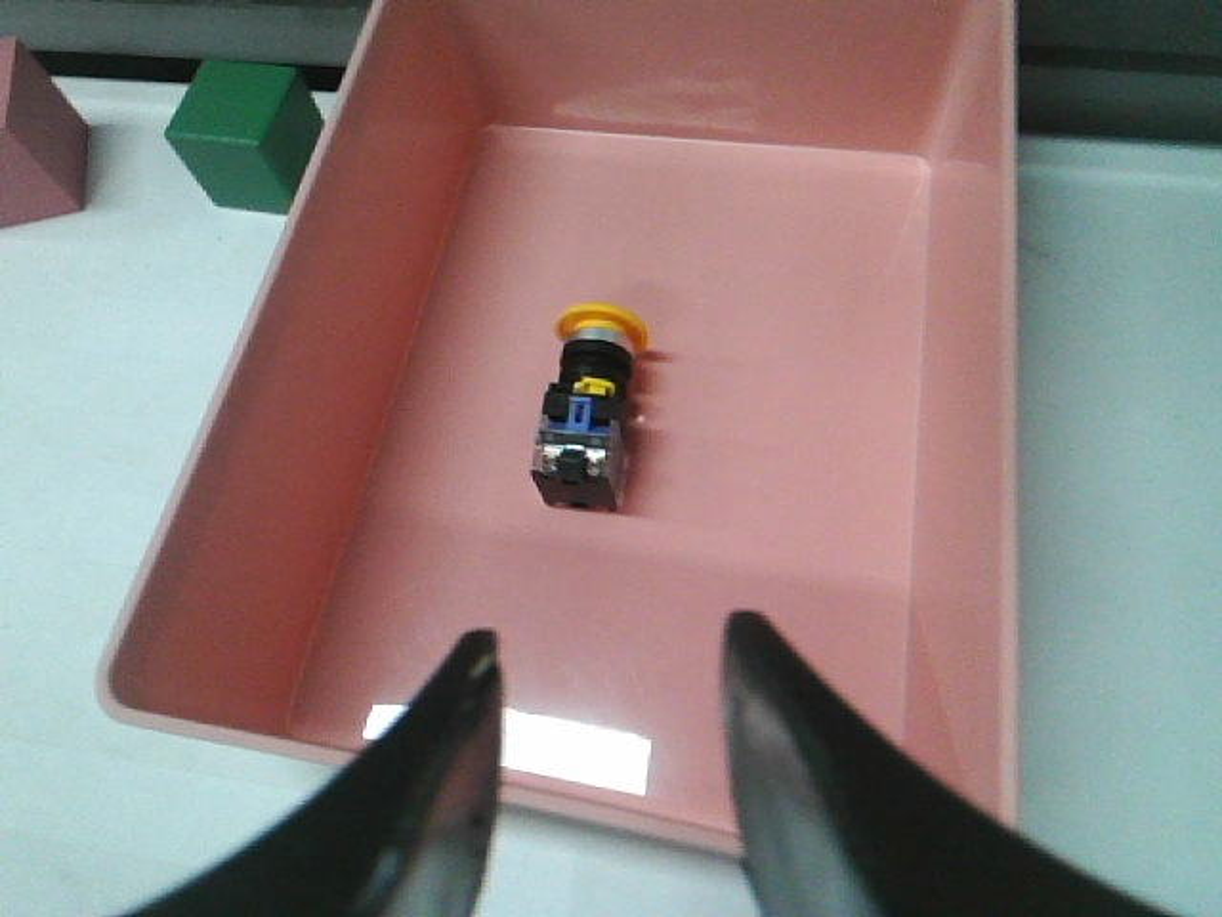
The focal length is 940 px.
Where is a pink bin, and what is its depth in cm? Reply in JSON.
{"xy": [247, 394], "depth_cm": 30.1}
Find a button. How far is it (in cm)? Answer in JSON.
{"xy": [587, 409], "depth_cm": 34.8}
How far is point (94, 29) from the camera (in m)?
0.490
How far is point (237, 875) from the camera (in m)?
0.066
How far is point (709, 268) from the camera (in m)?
0.416
